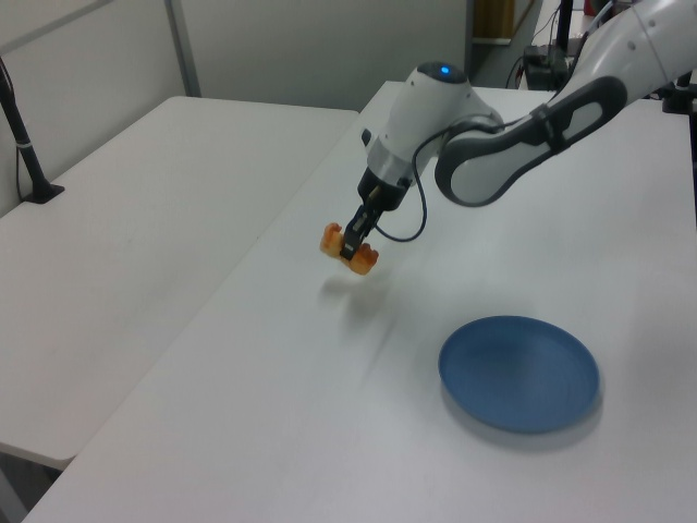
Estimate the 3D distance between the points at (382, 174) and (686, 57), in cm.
42.5
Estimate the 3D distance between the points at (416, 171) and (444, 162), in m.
0.101
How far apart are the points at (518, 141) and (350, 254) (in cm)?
37.3
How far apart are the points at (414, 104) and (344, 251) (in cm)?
29.6
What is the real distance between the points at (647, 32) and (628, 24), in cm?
2.6
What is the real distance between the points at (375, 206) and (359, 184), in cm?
4.4
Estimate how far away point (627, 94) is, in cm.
84.5
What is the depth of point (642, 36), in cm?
82.4
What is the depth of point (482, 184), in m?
0.885
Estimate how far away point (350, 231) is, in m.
1.050
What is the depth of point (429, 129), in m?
0.941
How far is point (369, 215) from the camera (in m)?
1.049
